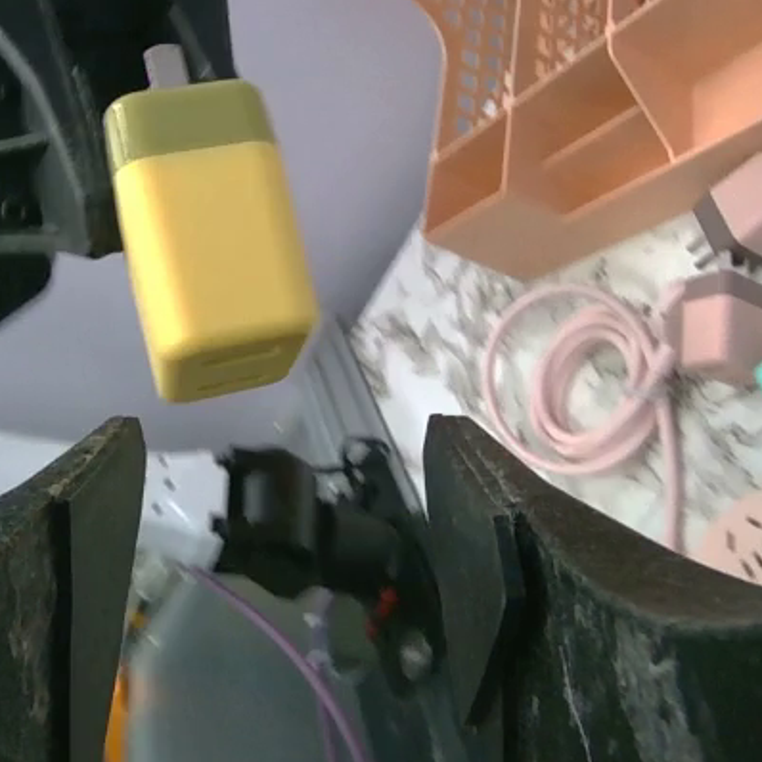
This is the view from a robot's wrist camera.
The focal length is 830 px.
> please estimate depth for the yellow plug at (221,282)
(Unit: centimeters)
About 12.4 centimeters from the camera.
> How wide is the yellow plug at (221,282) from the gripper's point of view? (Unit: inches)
Just about 1.1 inches.
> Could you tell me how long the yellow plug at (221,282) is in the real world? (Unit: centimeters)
4.9 centimeters end to end.
